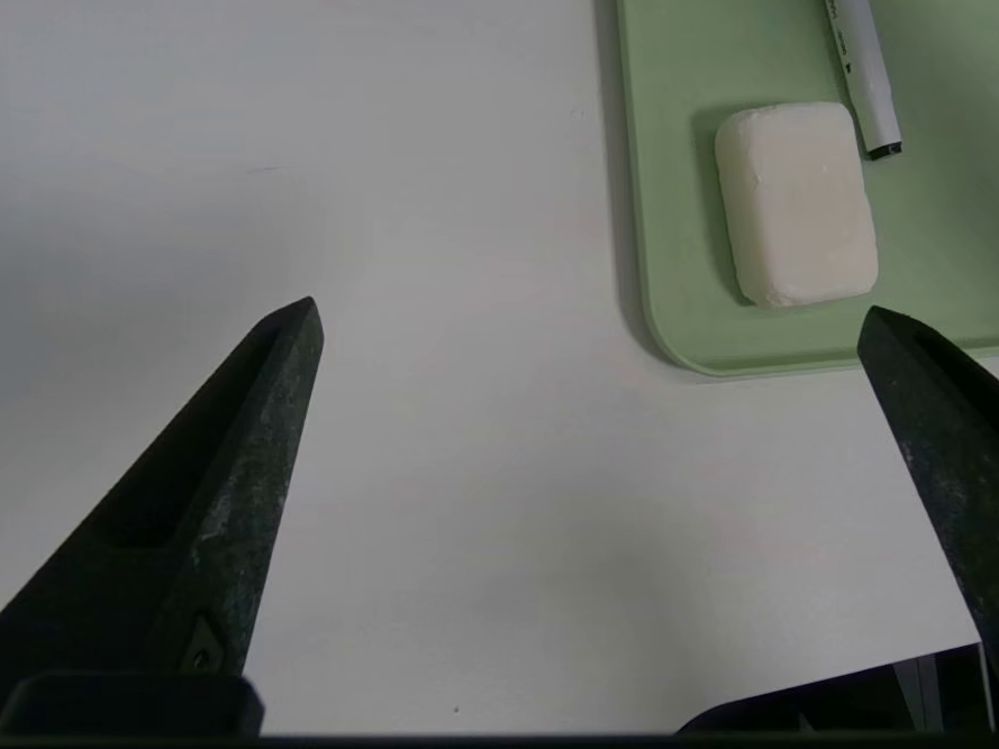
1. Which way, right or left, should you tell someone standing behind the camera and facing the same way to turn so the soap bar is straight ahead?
right
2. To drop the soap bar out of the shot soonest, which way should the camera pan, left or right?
left
